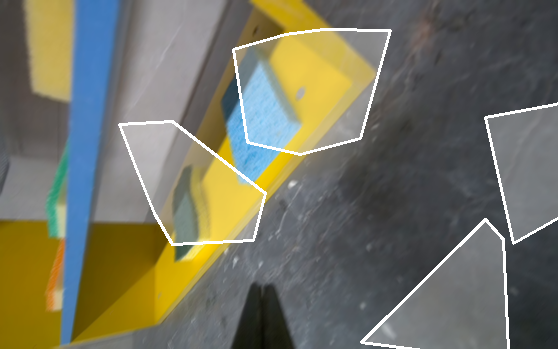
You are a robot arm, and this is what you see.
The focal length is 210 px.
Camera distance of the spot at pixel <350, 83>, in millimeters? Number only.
138
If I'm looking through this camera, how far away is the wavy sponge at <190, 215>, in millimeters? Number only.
257
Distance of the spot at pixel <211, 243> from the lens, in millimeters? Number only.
254
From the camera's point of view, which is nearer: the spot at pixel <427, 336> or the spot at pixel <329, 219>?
spot at pixel <427, 336>
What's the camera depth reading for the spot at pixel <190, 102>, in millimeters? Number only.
473
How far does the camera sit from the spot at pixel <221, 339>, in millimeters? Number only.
229
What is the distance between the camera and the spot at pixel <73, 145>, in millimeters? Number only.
100
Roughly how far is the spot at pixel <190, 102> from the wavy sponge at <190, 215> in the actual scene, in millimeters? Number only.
310
